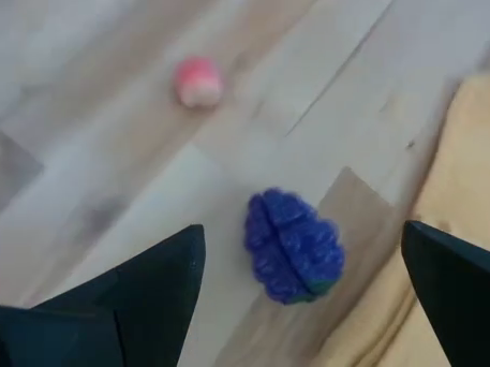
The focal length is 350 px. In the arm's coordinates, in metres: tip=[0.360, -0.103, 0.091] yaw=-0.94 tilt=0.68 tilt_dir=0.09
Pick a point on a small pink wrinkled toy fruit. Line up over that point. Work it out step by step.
Small pink wrinkled toy fruit: pixel (196, 76)
Where the gripper would land: (222, 246)
Gap right in the picture ≈ -0.025 m
Gap up in the picture ≈ 0.088 m
Picture right, in the arm's axes = (cos(yaw), sin(yaw)) = (cos(-0.94), sin(-0.94)) = (0.590, -0.808)
Picture up, in the arm's axes = (-sin(yaw), cos(yaw)) = (0.808, 0.590)
Move = gap right × picture right + gap up × picture up = -0.025 × (0.590, -0.808) + 0.088 × (0.808, 0.590) = (0.056, 0.072) m
New position = tip + move = (0.360, -0.103) + (0.056, 0.072) = (0.416, -0.031) m
Length of the move = √(0.056² + 0.072²) = 0.091 m
Already lined up (within 0.02 m)? 0.091 ≥ 0.02, so no
